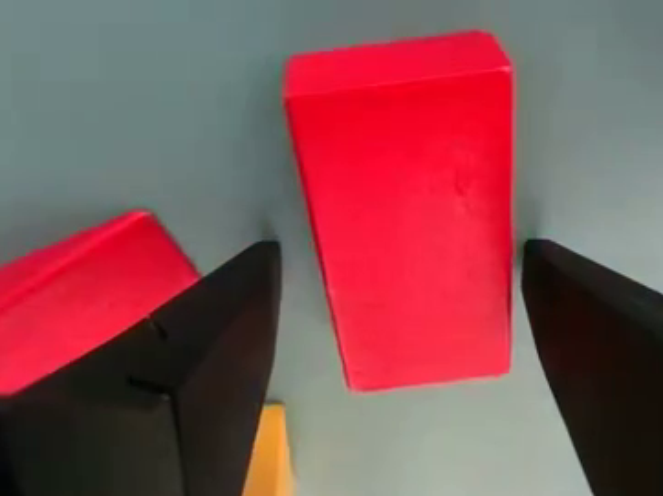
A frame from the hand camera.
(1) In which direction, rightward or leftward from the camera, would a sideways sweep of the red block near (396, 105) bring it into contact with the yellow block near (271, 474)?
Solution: Leftward.
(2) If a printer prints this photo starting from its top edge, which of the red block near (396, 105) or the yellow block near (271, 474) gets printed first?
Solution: The red block.
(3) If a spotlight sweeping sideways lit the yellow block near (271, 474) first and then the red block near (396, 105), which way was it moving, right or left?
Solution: Right.
